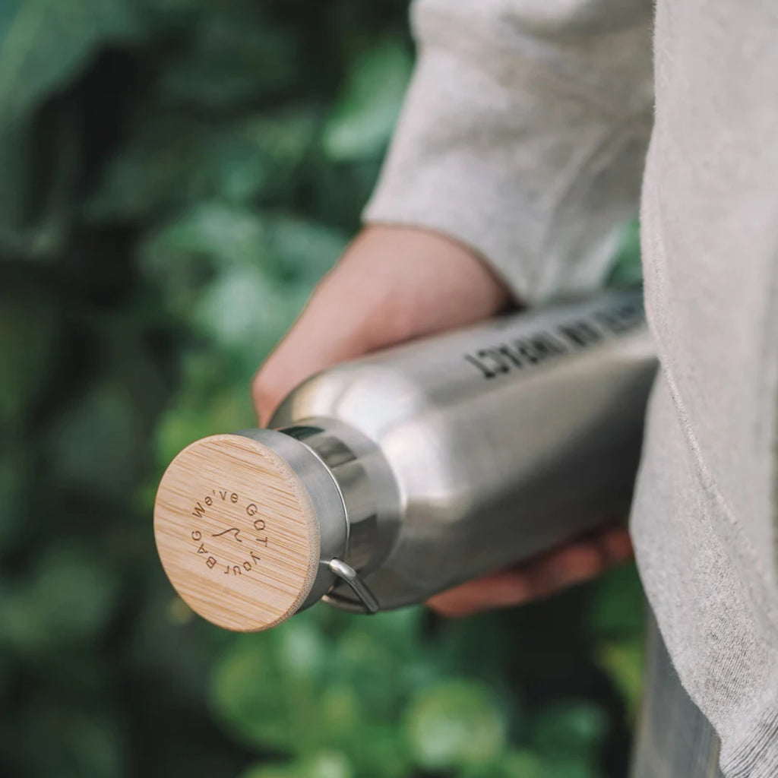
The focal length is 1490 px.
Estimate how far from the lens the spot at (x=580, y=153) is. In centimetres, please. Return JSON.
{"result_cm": 50.7}
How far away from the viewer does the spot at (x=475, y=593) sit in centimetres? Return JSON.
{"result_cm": 52.2}
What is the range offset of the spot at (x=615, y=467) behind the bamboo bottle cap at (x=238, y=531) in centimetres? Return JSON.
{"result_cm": 9.0}
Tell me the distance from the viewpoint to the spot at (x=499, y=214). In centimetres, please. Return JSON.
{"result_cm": 50.4}
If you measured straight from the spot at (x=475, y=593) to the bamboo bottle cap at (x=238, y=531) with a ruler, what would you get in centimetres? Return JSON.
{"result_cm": 15.3}
